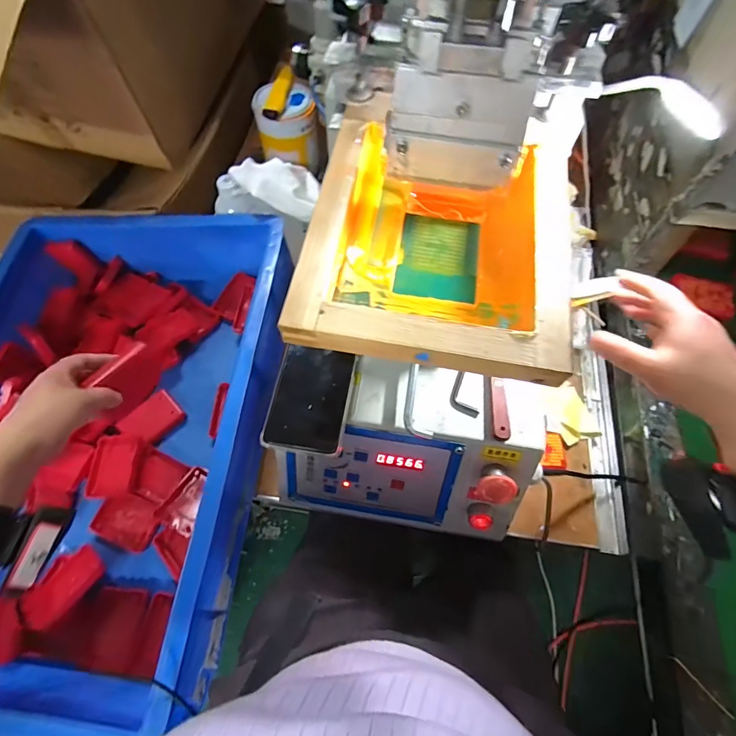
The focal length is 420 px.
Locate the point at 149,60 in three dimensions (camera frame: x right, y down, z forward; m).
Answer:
(-0.322, -0.454, 0.617)

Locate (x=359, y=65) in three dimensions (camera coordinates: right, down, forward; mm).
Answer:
(-8, -268, 371)

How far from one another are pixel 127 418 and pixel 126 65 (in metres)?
0.492

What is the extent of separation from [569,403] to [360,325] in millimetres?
434

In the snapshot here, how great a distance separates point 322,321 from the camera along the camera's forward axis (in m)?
0.290

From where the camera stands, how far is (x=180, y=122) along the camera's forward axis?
730 millimetres

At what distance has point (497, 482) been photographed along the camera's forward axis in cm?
41.2

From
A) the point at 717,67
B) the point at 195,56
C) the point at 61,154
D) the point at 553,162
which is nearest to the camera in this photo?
the point at 553,162

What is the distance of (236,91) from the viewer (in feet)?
2.707

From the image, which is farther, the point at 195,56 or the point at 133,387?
the point at 195,56

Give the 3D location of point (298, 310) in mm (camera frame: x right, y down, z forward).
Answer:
(-49, -40, 292)

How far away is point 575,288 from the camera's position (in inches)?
27.57

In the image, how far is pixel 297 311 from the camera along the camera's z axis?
293mm

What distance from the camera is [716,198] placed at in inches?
19.46

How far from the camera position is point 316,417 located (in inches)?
16.22

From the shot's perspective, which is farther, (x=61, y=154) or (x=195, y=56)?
(x=61, y=154)

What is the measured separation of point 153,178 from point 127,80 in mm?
192

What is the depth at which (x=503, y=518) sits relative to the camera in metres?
0.476

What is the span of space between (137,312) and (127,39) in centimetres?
37.1

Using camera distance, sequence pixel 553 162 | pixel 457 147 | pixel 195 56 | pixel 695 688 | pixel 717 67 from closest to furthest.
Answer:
pixel 457 147, pixel 553 162, pixel 695 688, pixel 717 67, pixel 195 56

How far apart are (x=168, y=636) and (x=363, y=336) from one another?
1.077 ft

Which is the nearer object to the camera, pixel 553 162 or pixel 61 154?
pixel 553 162

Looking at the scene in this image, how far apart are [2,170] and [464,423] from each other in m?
0.917
